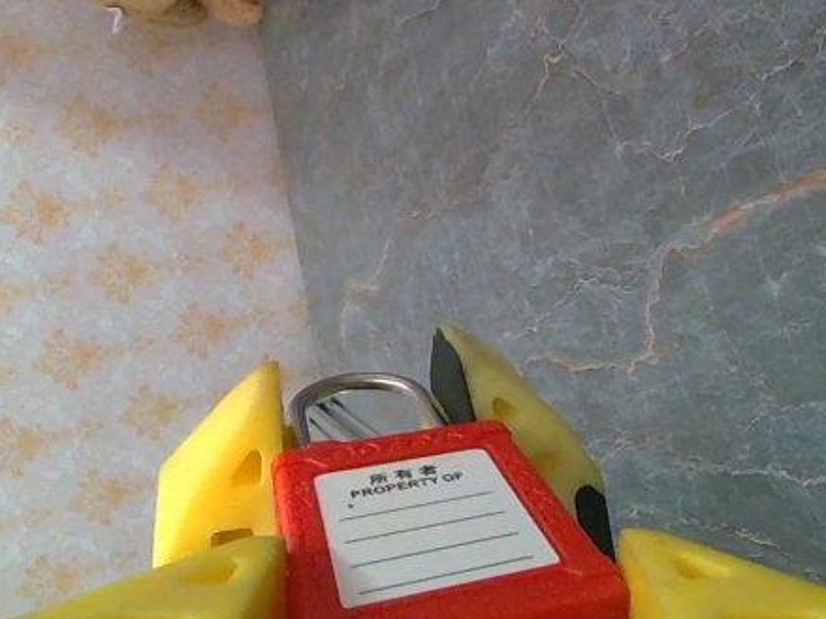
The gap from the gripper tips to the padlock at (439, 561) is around 7 millimeters.
